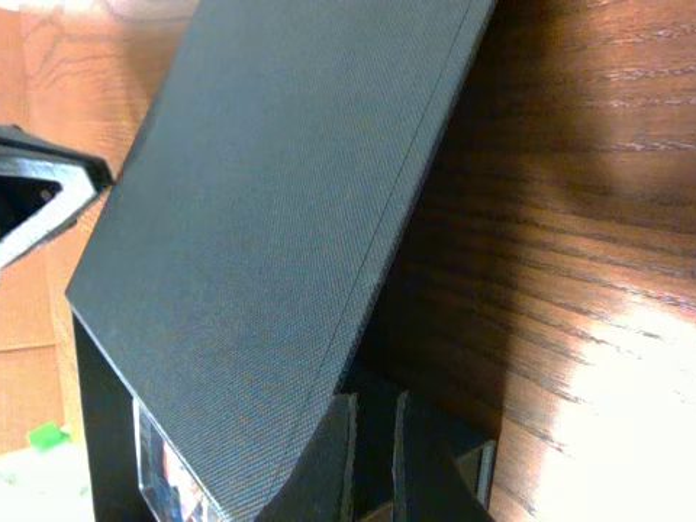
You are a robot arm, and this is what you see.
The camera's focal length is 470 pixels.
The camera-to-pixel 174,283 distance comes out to 0.167 meters.
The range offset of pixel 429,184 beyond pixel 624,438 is 0.038 meters.
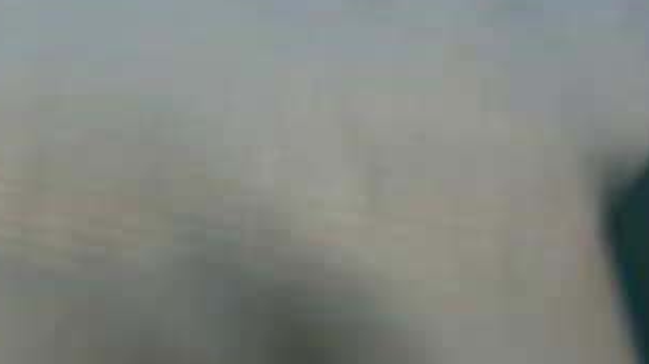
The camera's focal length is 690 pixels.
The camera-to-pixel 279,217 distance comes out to 0.370 meters.
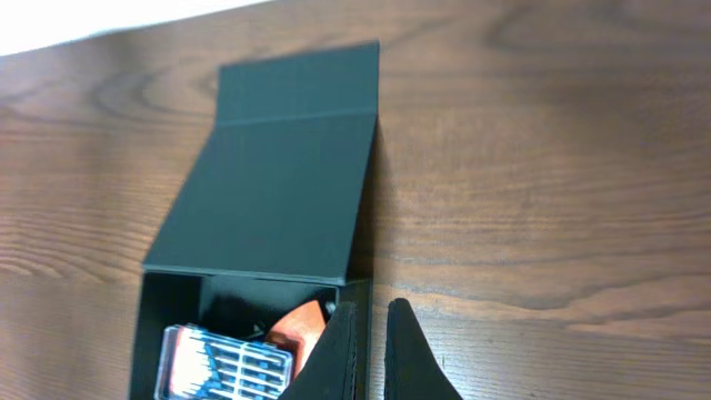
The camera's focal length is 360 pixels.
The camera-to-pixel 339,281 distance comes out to 0.265 meters.
